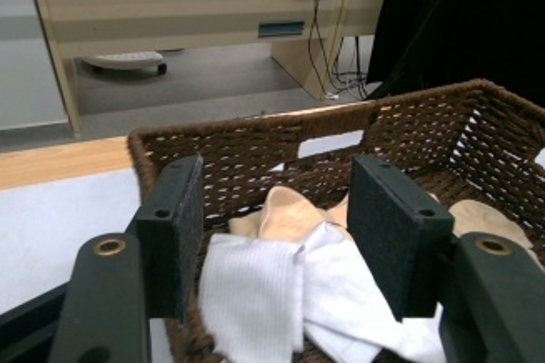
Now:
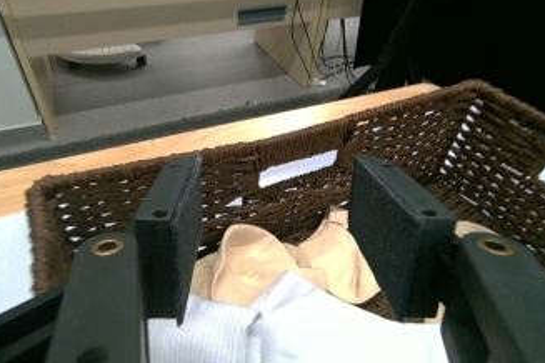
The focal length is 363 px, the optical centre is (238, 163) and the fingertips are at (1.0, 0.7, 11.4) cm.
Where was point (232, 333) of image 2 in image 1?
[282, 258]
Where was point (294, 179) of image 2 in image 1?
[326, 153]
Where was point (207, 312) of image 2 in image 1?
[259, 245]
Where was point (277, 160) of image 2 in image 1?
[315, 134]
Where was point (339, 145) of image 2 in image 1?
[365, 126]
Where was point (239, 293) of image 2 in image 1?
[282, 238]
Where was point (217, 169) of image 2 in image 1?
[267, 135]
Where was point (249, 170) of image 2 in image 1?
[292, 140]
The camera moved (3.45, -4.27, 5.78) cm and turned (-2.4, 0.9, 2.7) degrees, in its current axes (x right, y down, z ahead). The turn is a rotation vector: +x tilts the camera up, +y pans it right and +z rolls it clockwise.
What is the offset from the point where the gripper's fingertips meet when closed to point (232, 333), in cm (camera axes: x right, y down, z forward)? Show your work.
Same point in image 1: (282, 258)
Lens distortion: small
Corrected for the turn = (282, 258) rotated by (2.4, -0.9, -2.7) degrees = (280, 240)
Disparity in y = 240 - 333 = -93 px
Pixels from centre = 240 - 163 = 77 px
Depth = (focal length * move down - pixels from centre * move ahead) / disparity = (363 * (-4.27) - 77 * 5.78) / (-93) = (-1550.01 - 445.06) / (-93) = -1995.07 / (-93) = 21.5 cm
Right of the camera = (x - centre x) * depth / focal length = (232 - 238) * 21.5 / 363 = -0.4 cm
Down from the camera = (y - centre y) * depth / focal length = (333 - 163) * 21.5 / 363 = 10.1 cm
From the fingertips = (right, down, depth) - fingertips = (-0.4, 10.1, 21.5) - (1.0, 0.7, 11.4) = (-1.4, 9.4, 10.1) cm
Between the fingers? no
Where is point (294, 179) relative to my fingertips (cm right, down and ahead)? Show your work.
Same point in image 1: (326, 153)
Lens distortion: small
Corrected for the turn = (326, 153) rotated by (2.4, -0.9, -2.7) degrees = (319, 134)
Disparity in y = 134 - 179 = -45 px
Pixels from centre = 134 - 163 = -29 px
Depth = (focal length * move down - pixels from centre * move ahead) / disparity = (363 * (-4.27) - (-29) * 5.78) / (-45) = (-1550.01 - (-167.62)) / (-45) = -1382.39 / (-45) = 30.7 cm
Right of the camera = (x - centre x) * depth / focal length = (294 - 238) * 30.7 / 363 = 4.7 cm
Down from the camera = (y - centre y) * depth / focal length = (179 - 163) * 30.7 / 363 = 1.4 cm
From the fingertips = (right, down, depth) - fingertips = (4.7, 1.4, 30.7) - (1.0, 0.7, 11.4) = (3.7, 0.7, 19.3) cm
Between the fingers? no
